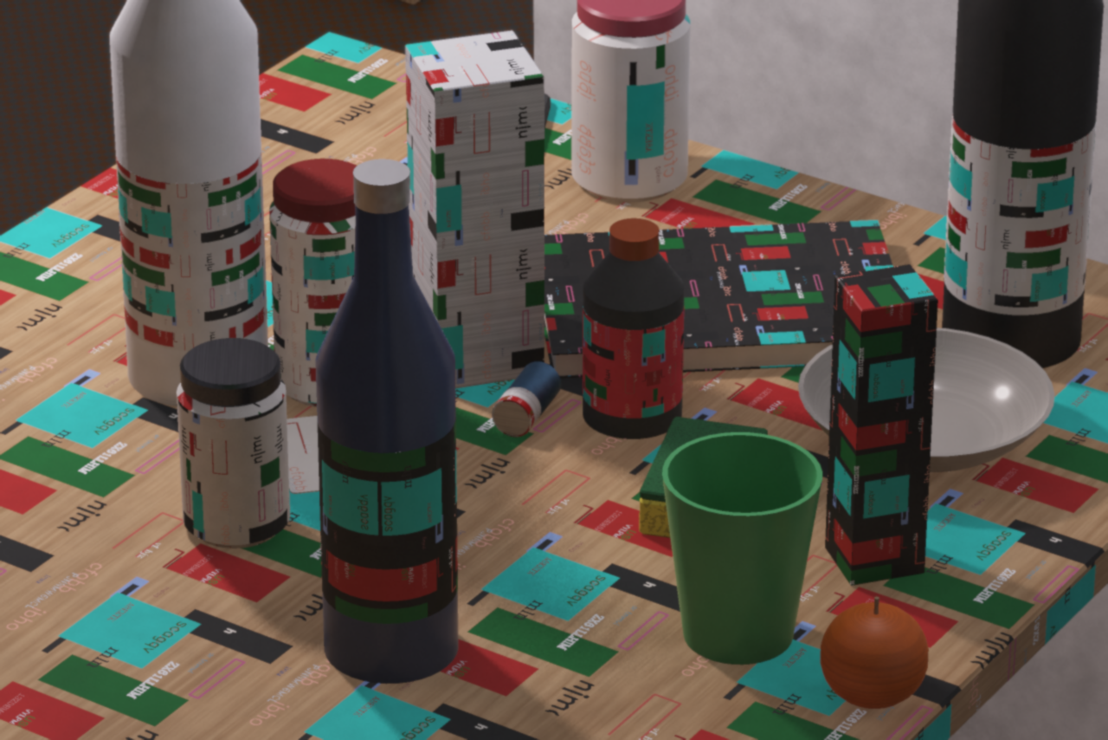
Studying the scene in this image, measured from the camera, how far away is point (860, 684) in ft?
8.10

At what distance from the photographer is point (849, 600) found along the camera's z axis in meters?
2.59

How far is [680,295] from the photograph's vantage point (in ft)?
8.92

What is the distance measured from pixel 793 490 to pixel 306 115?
2.296ft

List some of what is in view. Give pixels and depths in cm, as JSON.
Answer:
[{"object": "bottle", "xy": [633, 336], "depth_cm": 271.0}, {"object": "box", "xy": [880, 423], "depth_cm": 255.4}]

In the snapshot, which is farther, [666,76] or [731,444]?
[666,76]

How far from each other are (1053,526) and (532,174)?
38.0 cm

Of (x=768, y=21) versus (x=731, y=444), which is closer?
(x=731, y=444)

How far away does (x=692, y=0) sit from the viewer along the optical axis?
340.2 cm

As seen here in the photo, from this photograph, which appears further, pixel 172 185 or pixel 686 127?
pixel 686 127

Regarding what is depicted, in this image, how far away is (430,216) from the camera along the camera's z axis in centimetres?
274.8

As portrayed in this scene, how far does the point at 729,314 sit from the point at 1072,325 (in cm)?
21.4

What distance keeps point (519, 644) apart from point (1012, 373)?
0.40m

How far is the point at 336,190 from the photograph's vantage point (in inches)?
106.99

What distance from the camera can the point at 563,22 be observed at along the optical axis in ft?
11.43

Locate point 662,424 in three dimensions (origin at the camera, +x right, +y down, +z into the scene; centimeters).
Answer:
(6.6, 3.3, 274.8)

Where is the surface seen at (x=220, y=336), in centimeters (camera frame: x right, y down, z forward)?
(-20.4, -2.0, 275.8)

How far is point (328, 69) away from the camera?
3183 mm
